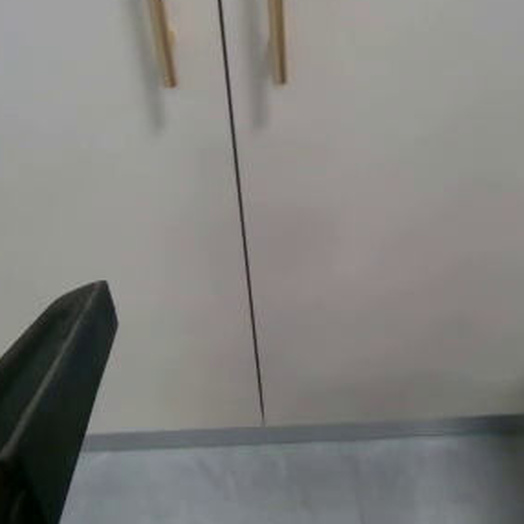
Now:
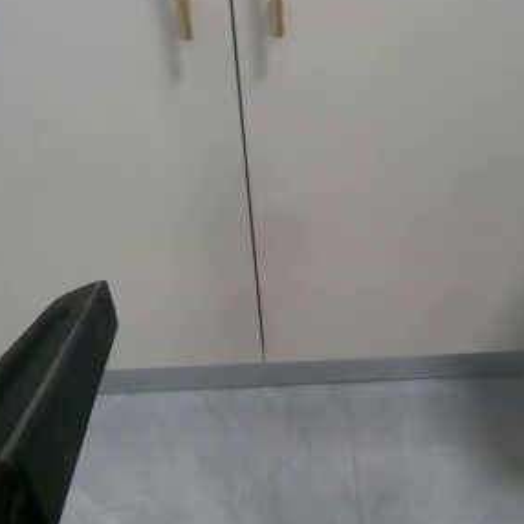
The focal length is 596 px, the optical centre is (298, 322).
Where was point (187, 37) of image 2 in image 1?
[169, 84]
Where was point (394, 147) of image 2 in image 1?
[415, 202]
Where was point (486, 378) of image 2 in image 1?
[507, 433]
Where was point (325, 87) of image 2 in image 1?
[335, 137]
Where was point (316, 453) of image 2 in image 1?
out of view
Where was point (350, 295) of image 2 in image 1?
[361, 358]
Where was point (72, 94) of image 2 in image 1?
[33, 147]
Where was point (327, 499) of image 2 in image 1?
out of view
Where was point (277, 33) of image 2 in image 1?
[278, 78]
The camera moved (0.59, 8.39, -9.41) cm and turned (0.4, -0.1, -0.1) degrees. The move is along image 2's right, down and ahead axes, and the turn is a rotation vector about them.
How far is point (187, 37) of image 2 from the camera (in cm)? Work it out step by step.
In image 1: (169, 84)
Lens distortion: small
Without the rotation = (169, 84) rotated by (-0.4, 0.1, 0.1) degrees = (171, 89)
Parallax in y = 89 - 37 = 52 px
Pixels from centre = 89 - 322 = -233 px
Depth = (focal length * move down - pixels from centre * move ahead) / parallax = (596 * 8.39 - (-233) * (-9.41)) / 52 = (5000.44 - 2192.53) / 52 = 2807.91 / 52 = 54.0 cm
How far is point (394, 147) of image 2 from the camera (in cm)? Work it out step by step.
In image 1: (415, 202)
Lens distortion: small
Without the rotation = (415, 202) rotated by (-0.4, 0.1, 0.1) degrees = (416, 206)
Parallax in y = 206 - 147 = 59 px
Pixels from centre = 206 - 322 = -116 px
Depth = (focal length * move down - pixels from centre * move ahead) / parallax = (596 * 8.39 - (-116) * (-9.41)) / 59 = (5000.44 - 1091.56) / 59 = 3908.88 / 59 = 66.3 cm
